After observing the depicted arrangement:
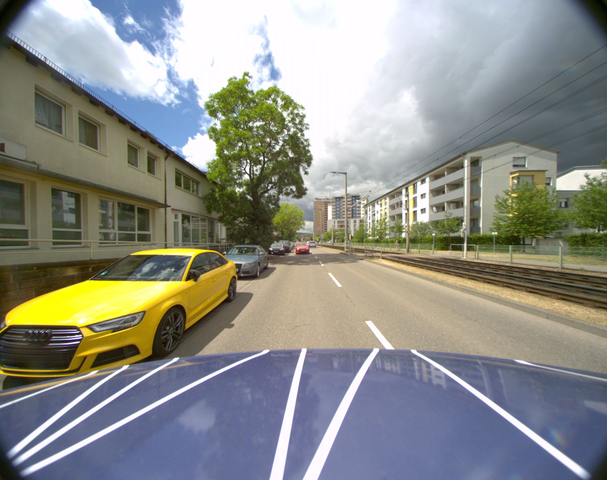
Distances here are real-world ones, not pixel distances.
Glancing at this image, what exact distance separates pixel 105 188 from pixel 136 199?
165 cm

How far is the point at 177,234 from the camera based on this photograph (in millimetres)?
14140

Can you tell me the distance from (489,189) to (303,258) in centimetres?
2799

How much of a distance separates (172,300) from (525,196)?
3279cm

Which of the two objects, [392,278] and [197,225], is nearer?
[392,278]

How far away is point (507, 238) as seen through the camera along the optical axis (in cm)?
2452

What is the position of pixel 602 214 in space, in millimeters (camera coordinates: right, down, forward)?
(17512, -1638, 12516)

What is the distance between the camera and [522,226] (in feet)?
79.2

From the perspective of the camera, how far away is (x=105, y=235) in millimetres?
9004

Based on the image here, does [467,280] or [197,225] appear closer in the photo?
[467,280]

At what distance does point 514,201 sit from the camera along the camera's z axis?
77.1ft

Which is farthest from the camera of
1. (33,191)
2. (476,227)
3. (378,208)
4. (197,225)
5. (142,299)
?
(378,208)

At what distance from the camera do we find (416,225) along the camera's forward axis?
3492 cm

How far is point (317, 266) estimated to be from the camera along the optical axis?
13.9m

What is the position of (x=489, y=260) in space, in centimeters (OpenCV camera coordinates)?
(1283, 124, 1479)

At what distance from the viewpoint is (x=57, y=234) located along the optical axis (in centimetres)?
723

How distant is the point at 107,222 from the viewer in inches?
359

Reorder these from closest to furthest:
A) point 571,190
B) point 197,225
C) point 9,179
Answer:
1. point 9,179
2. point 197,225
3. point 571,190

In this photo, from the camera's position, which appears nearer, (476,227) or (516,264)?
(516,264)

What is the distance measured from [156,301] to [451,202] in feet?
131

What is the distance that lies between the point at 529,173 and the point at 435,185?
10878 millimetres

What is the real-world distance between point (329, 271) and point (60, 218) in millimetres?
10901

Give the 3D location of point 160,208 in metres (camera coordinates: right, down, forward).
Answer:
(-7.88, -1.87, 11.63)
